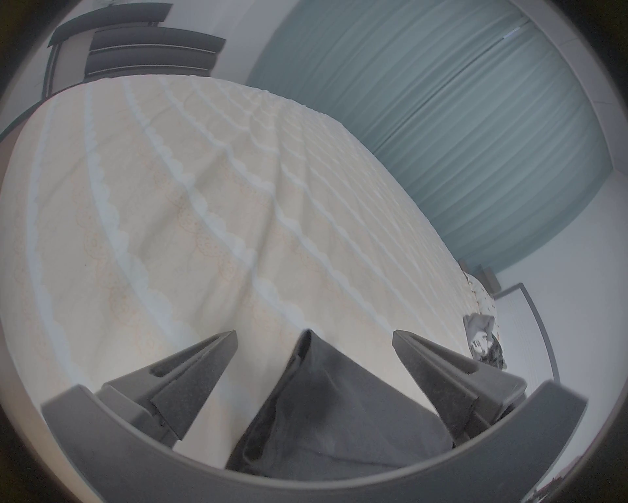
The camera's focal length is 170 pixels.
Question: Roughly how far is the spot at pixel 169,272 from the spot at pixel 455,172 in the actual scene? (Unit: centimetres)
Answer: It's about 175.9 centimetres.

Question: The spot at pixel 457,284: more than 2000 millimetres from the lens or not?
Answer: No

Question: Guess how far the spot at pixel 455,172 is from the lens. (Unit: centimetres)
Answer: That's 107.3 centimetres.

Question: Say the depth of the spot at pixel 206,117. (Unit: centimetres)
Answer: The spot at pixel 206,117 sits about 20.8 centimetres away.

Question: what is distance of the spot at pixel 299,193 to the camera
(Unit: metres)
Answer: Approximately 0.238 metres.

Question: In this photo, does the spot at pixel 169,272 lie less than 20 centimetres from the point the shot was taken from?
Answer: Yes

